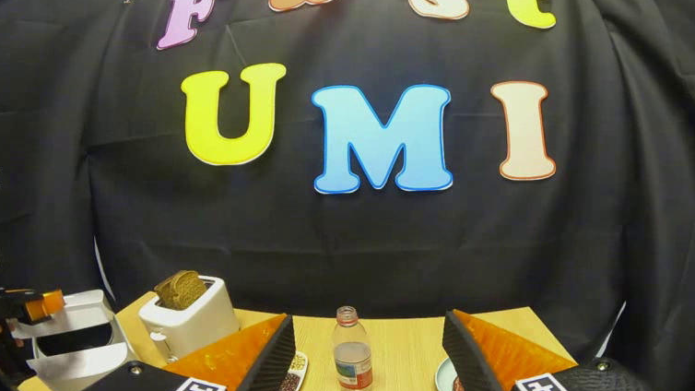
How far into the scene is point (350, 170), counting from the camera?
Looks like 30.3 inches.

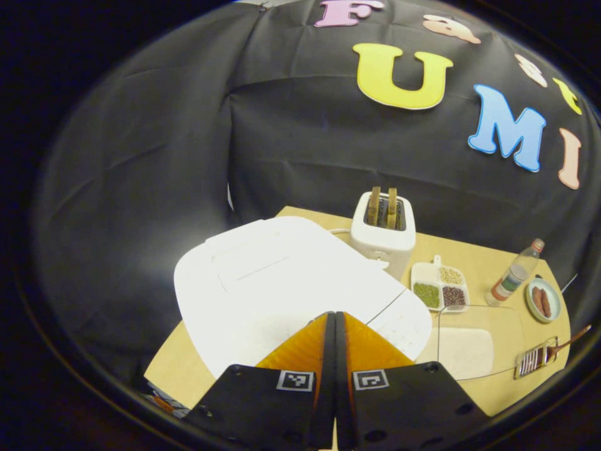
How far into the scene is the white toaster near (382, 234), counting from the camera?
Looks like 14.5 inches.

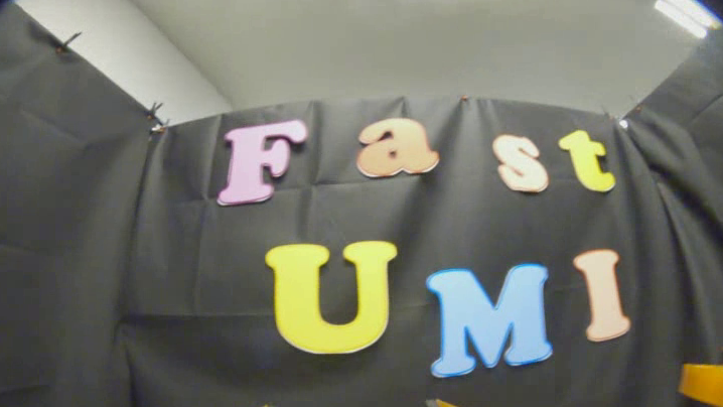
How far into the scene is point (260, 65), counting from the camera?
Looks like 94.4 inches.

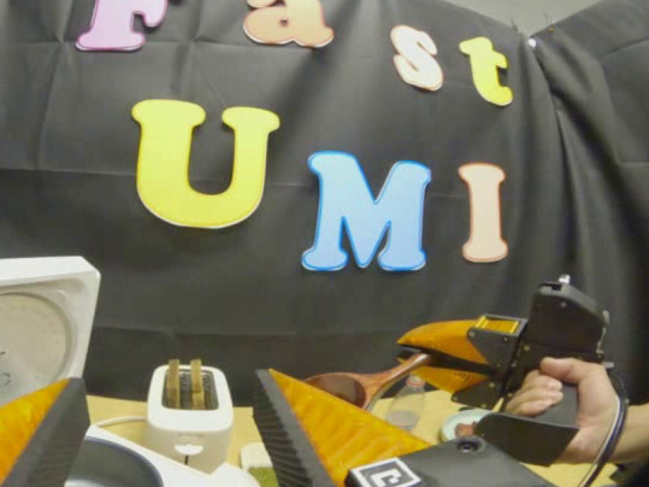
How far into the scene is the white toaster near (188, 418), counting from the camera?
Looks like 19.5 inches.

